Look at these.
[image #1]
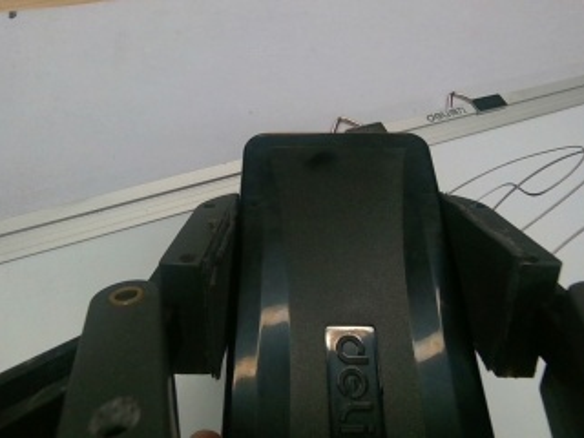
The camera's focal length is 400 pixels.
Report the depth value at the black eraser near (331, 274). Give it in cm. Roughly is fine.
about 8 cm
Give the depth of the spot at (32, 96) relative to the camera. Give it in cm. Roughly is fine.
about 19 cm
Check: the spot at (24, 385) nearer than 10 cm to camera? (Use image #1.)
yes
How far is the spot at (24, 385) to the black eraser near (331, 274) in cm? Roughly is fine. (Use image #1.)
about 6 cm
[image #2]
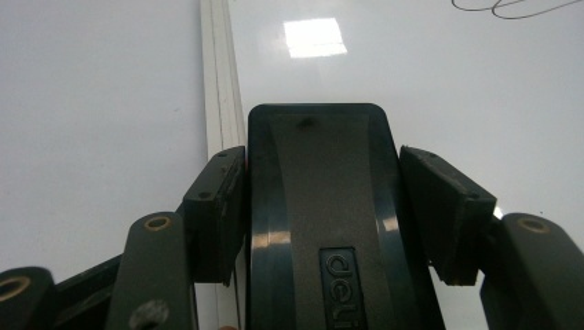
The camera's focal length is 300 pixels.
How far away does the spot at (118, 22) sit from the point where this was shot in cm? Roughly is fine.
about 19 cm
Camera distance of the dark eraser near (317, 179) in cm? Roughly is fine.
about 9 cm
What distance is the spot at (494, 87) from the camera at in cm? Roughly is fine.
about 16 cm
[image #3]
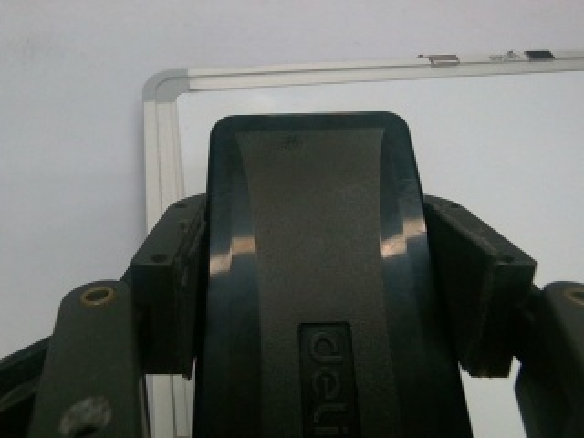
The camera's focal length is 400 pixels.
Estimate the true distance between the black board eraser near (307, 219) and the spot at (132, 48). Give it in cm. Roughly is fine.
about 22 cm
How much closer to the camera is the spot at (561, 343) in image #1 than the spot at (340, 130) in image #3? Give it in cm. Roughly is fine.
4 cm
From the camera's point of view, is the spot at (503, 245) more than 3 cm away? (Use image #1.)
yes
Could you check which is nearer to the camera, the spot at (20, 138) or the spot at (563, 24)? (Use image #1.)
the spot at (20, 138)
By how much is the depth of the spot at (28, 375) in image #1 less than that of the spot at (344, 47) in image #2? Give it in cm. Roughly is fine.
11 cm
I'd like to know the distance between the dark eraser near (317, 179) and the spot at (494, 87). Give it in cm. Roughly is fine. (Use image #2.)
about 13 cm
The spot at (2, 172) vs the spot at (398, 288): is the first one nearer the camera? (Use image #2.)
no
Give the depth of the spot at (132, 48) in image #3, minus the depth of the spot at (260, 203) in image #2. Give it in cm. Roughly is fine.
16 cm
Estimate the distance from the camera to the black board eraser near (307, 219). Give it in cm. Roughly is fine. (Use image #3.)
about 9 cm
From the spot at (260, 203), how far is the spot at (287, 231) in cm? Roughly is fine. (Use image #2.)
about 1 cm
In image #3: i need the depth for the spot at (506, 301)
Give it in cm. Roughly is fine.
about 7 cm
